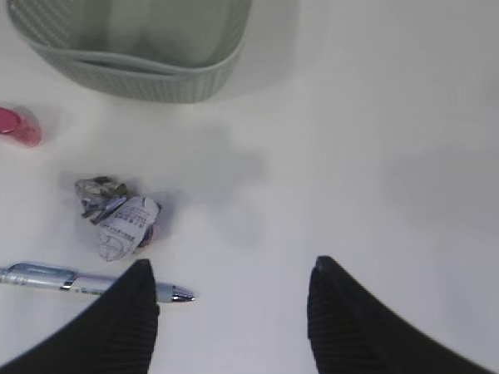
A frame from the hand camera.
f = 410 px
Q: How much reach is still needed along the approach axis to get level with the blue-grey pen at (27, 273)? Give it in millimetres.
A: 146 millimetres
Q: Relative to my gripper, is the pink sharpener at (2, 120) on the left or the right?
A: left
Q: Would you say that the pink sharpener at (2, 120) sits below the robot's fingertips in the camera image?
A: no
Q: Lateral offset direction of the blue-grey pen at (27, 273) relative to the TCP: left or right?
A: left
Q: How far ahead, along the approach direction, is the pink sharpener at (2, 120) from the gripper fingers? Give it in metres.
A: 0.185 metres
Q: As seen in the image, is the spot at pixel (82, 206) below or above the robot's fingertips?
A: above
